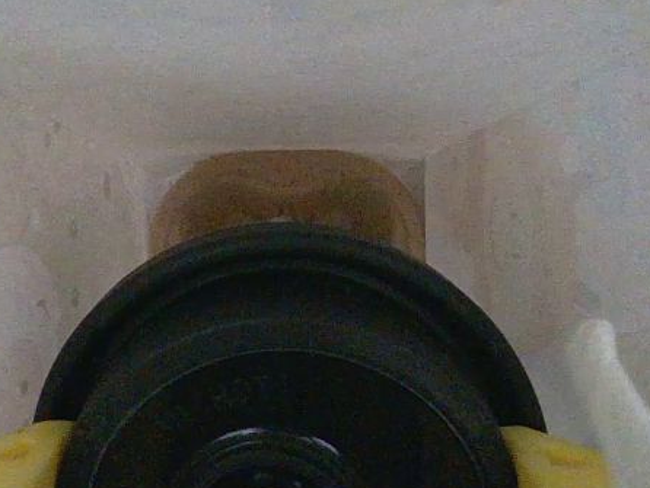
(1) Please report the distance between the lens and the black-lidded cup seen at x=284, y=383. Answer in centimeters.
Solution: The black-lidded cup seen at x=284, y=383 sits about 7.7 cm away.
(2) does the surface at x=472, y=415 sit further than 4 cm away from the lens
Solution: yes
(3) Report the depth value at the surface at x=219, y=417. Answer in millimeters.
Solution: It's about 77 mm away.
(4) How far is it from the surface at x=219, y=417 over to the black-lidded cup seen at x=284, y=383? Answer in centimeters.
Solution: The distance is about 1.0 cm.
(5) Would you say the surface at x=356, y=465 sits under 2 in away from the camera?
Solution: no
